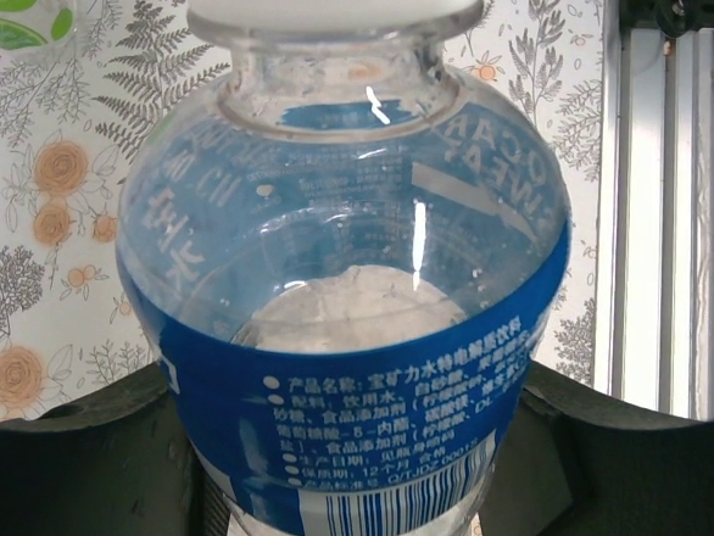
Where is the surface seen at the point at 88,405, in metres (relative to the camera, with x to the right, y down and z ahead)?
(-0.045, 0.023, 0.079)

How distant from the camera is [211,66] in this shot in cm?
33.6

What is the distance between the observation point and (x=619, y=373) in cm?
30.3

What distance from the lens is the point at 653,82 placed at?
0.322 metres

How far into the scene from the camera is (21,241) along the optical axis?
328 mm

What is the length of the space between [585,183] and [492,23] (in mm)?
129

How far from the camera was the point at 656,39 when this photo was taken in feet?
1.069

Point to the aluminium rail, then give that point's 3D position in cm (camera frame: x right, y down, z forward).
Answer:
(656, 213), at (19.5, -3.5, 31.3)

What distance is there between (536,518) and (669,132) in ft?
1.080

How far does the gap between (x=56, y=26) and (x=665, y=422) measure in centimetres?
39.0

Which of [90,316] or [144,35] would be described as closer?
[90,316]

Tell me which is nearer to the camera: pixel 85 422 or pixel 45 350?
pixel 85 422

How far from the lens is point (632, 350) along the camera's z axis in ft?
0.997

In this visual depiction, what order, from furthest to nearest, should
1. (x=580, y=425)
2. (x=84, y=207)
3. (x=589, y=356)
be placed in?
1. (x=84, y=207)
2. (x=589, y=356)
3. (x=580, y=425)

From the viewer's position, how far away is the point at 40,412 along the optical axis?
314mm

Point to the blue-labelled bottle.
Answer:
(352, 335)

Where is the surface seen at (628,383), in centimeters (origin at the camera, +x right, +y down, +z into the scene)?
(17.0, 7.2, 30.2)

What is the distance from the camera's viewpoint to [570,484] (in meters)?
0.062

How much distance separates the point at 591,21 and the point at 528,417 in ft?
1.133

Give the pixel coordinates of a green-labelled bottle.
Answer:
(11, 6)
